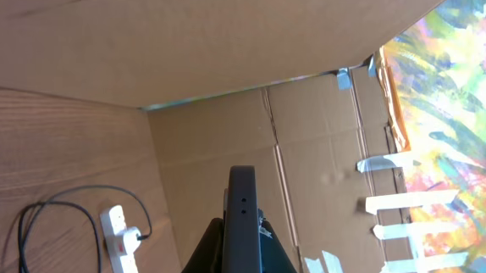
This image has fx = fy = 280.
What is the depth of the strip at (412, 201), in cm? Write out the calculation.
Physical size: about 30.5 cm
Endpoints: (366, 206), (454, 197)
Size in pixels = sqrt((454 - 366)^2 + (206 - 197)^2) = 88 px
Distance from the camera = focal length * physical size / size in pixels = 280 * 30.5 / 88 = 97.0 cm
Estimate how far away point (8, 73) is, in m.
0.384
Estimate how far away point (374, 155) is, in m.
0.954
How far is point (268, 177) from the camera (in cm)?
97.8
